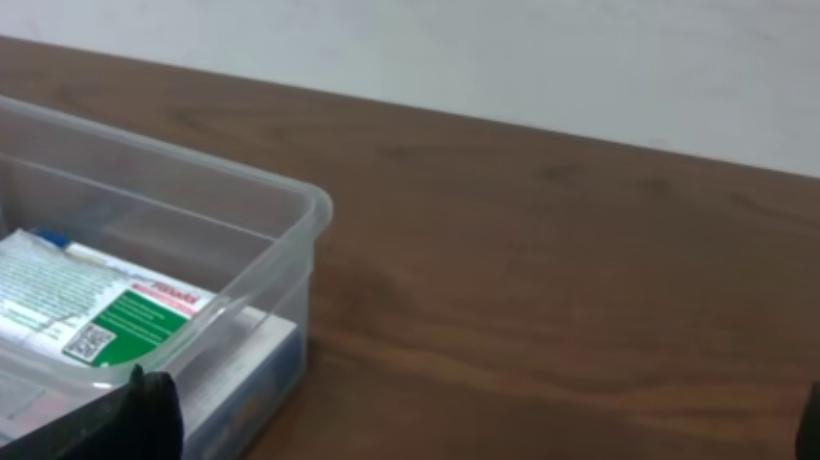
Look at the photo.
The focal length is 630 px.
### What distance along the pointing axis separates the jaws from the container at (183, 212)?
21.3 cm in the pointing direction.

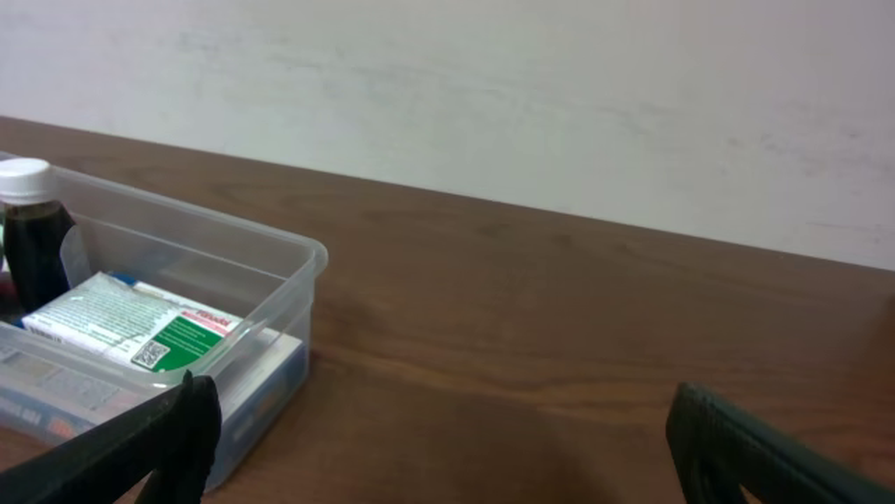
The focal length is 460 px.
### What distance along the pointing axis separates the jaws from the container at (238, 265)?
20.8 cm in the pointing direction.

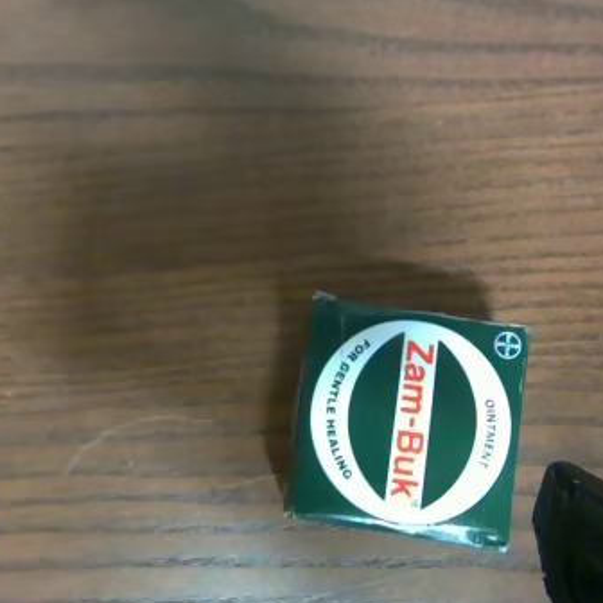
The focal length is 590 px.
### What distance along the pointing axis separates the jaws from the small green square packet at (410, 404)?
6.1 cm in the pointing direction.

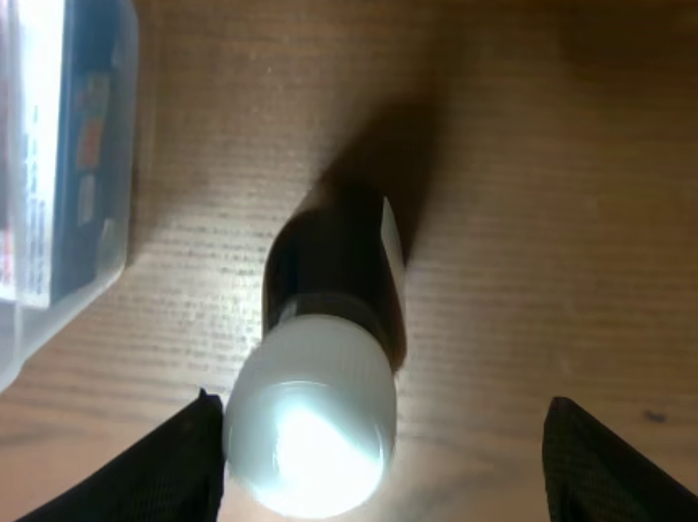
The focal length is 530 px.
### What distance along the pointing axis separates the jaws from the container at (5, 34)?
8.1 cm in the pointing direction.

